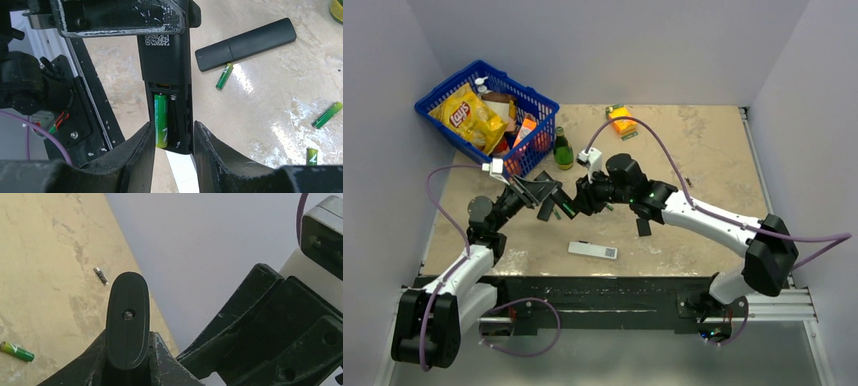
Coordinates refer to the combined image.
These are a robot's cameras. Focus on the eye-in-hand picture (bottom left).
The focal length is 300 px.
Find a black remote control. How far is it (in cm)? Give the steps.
Pixel: (127, 323)
Opposite edges: (111, 370), (148, 370)
Size in pixels = 148 - 111 = 37 px
True size ≈ 1.2 cm
Depth = focal length * true size / size in pixels = 300 * 1.2 / 37 = 9.7 cm
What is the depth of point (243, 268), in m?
0.805
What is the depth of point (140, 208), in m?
0.908
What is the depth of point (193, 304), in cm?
85.6
